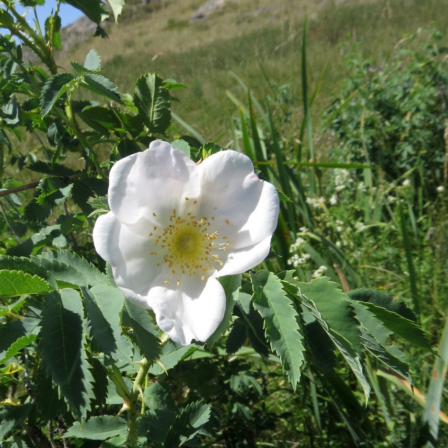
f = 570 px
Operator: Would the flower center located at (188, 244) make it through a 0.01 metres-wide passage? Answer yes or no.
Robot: no
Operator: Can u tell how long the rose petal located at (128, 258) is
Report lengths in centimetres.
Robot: about 2.7 centimetres
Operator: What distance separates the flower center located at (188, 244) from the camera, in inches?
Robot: about 6.7 inches
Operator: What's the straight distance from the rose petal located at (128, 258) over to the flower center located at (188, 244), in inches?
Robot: about 1.0 inches
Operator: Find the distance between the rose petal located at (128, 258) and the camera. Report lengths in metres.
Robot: about 0.150 metres
